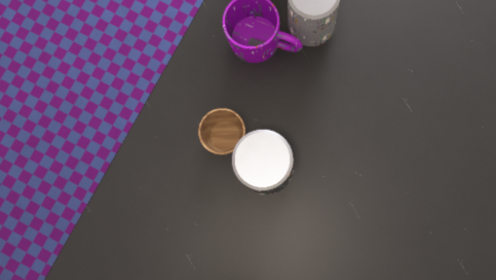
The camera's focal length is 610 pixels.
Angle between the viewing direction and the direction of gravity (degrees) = 9°
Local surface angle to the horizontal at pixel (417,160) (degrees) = 0°
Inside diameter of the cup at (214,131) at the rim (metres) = 0.06 metres
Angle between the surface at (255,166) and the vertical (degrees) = 90°
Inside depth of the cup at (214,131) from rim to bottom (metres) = 0.04 metres
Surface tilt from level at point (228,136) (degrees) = 0°
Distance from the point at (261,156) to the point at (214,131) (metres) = 0.14 metres
